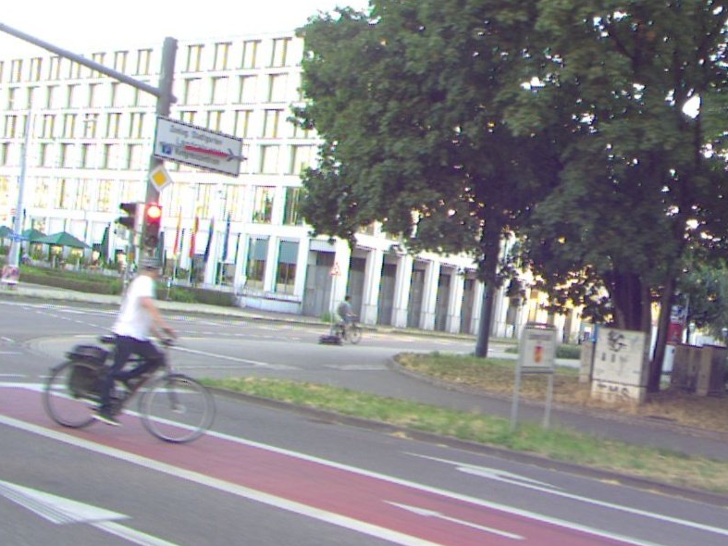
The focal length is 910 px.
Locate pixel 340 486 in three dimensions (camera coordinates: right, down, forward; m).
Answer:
(-0.21, 1.93, 8.67)

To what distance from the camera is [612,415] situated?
17288mm

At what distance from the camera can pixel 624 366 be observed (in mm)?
18352

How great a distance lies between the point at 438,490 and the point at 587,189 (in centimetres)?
775

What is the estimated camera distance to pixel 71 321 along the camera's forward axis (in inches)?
1207

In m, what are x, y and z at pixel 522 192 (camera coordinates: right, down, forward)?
(3.48, -1.73, 20.05)

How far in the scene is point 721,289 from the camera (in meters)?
43.8

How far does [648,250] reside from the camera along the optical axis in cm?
1596

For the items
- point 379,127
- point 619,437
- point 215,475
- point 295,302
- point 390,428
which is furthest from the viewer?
point 295,302

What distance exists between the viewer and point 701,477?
1087cm

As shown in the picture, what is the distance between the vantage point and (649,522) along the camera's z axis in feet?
27.6

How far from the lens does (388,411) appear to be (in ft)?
49.1

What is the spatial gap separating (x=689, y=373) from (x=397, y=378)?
8405 millimetres

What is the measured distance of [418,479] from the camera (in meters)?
9.46

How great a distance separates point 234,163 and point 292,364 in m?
5.46

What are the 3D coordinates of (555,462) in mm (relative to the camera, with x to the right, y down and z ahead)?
(2470, 2357, 11561)

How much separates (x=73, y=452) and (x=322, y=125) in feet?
50.0

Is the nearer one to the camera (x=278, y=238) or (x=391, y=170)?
(x=391, y=170)

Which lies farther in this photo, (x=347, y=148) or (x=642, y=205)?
(x=347, y=148)

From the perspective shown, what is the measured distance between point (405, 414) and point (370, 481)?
5.92m

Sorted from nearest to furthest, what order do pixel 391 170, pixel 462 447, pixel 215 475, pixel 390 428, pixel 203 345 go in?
pixel 215 475 < pixel 462 447 < pixel 390 428 < pixel 391 170 < pixel 203 345

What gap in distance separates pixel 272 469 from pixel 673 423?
9885 mm
